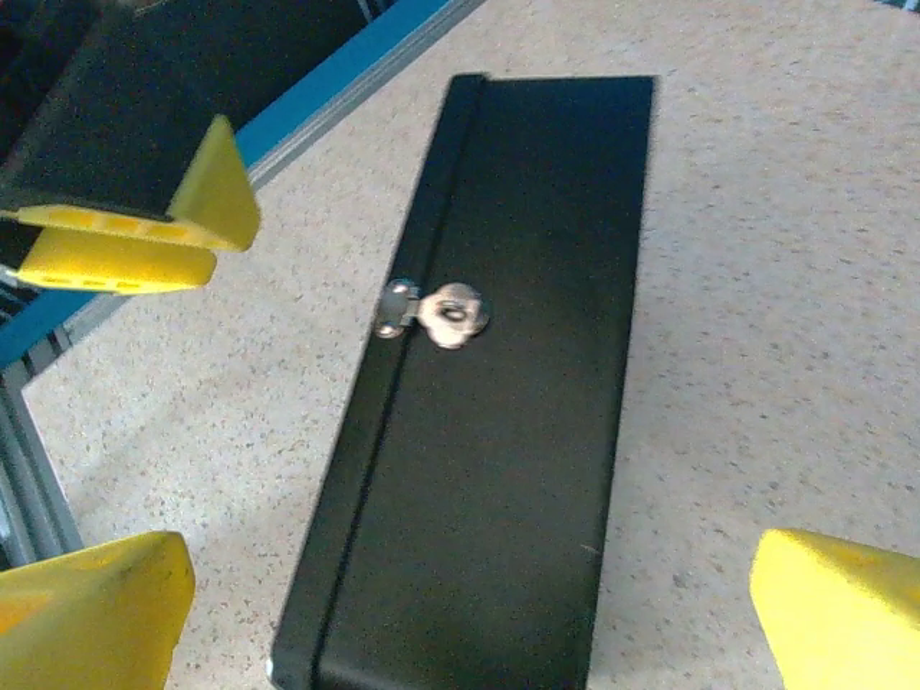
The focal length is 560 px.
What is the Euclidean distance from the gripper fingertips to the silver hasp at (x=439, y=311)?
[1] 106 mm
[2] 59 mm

[1] 106 mm

